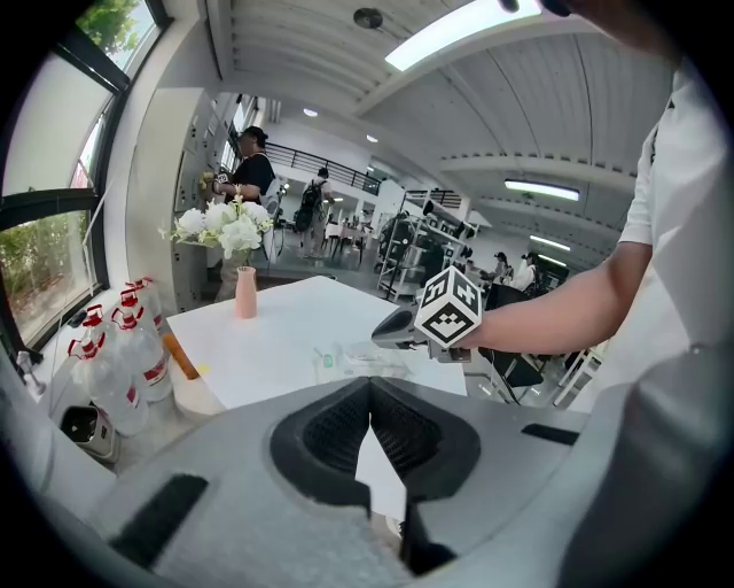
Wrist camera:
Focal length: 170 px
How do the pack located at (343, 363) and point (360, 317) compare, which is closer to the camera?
pack located at (343, 363)
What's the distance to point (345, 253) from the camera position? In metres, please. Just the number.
4.401
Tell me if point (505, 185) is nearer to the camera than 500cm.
yes
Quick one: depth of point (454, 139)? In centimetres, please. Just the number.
207.6
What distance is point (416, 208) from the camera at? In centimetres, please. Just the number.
310.4
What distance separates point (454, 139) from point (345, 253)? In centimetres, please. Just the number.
337.0
